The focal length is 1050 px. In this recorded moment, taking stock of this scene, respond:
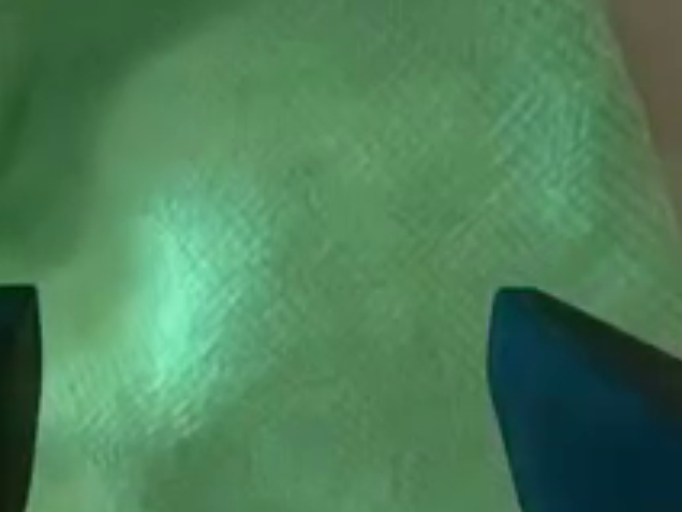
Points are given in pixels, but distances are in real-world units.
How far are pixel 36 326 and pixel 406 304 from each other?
0.188ft

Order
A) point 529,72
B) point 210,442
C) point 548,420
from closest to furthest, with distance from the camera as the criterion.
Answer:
1. point 548,420
2. point 529,72
3. point 210,442

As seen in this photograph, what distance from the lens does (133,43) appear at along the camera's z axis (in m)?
0.138

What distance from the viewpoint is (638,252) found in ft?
0.462

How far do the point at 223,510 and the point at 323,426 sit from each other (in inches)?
0.91

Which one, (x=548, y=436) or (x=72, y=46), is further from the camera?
(x=72, y=46)

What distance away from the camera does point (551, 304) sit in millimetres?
105

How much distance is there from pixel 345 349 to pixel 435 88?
0.126 feet

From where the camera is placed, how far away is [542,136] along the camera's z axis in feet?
0.436

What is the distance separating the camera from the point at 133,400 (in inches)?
6.11

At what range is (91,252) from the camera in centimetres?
15.5

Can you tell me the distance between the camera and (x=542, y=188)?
13.5cm

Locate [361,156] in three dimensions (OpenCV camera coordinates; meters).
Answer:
(0.002, -0.013, 0.137)

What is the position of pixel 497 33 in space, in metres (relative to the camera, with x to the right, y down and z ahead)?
(0.018, -0.027, 0.129)

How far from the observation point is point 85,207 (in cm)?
15.3

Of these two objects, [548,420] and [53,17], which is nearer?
[548,420]

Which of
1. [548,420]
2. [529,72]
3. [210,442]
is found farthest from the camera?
[210,442]

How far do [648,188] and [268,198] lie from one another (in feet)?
0.159

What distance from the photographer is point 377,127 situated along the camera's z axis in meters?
0.136

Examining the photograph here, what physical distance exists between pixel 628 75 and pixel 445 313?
4.1 centimetres

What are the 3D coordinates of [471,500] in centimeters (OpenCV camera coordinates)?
(1.8, 3.5, 15.7)

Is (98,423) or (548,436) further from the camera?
(98,423)

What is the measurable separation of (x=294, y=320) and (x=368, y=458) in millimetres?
24
